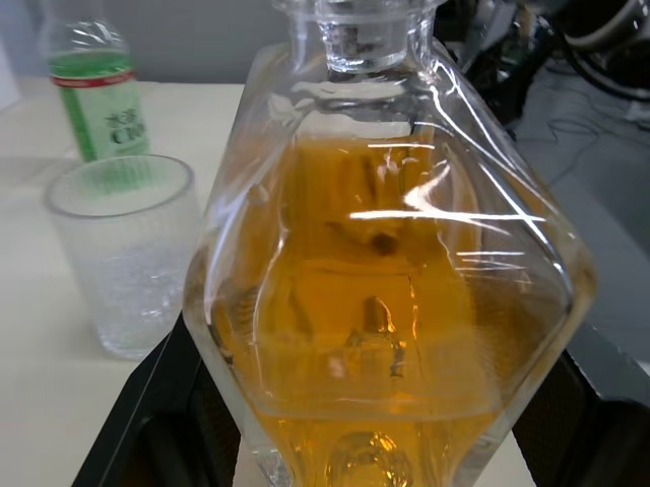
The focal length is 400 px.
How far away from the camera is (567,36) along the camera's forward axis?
32.6 centimetres

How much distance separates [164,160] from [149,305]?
79 millimetres

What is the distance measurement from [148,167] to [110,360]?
112mm

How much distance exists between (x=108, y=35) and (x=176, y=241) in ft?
0.751

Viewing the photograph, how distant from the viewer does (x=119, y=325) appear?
20.5cm

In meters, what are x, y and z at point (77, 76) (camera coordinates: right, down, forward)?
(-0.190, -0.126, 0.304)

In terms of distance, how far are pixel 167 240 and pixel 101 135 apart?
194 mm

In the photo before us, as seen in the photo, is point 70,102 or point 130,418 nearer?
point 130,418

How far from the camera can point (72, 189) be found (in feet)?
0.667

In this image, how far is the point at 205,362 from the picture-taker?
0.065 m

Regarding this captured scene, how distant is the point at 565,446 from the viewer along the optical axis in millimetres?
63

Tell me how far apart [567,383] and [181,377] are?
0.060 meters

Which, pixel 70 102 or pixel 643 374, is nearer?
pixel 643 374

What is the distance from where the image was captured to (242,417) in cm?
6.5

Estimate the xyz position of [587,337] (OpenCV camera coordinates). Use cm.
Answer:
(4.3, 1.6, 6.5)

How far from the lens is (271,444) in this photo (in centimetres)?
6.6

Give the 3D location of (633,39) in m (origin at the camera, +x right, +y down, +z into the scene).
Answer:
(0.222, -0.144, 0.284)

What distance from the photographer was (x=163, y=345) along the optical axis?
69mm

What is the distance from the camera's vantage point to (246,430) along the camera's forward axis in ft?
0.215

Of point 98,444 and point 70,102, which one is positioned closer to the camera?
point 98,444

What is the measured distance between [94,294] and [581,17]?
39.1cm
